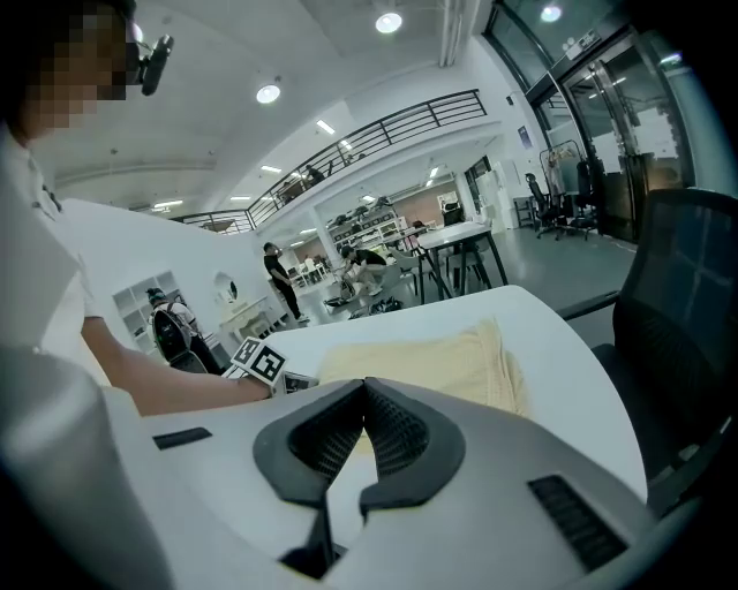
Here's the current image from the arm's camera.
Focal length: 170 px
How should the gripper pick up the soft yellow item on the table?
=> Pinch it gently by an edge or corner and lift slowly so it doesn't bunch up.
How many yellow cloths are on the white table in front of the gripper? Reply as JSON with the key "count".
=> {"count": 1}
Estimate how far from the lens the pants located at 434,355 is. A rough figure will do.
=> 0.4 meters
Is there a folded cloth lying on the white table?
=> Yes, a pale yellow one.
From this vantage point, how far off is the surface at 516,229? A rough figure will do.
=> 3.3 meters
